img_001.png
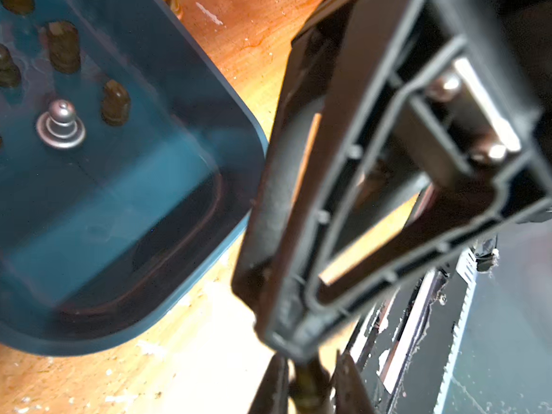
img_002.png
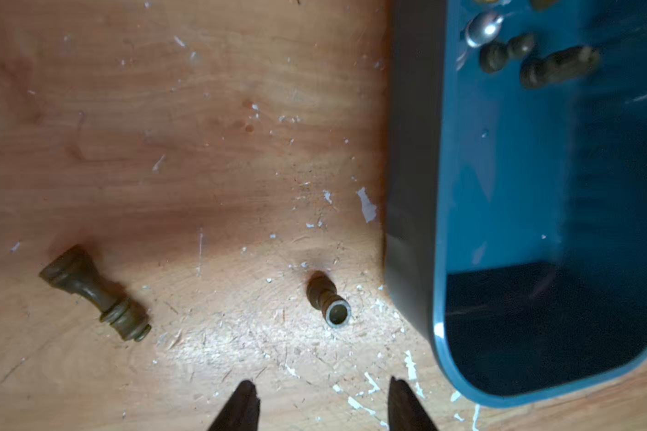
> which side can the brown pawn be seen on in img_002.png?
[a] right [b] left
a
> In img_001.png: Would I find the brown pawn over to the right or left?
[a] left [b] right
a
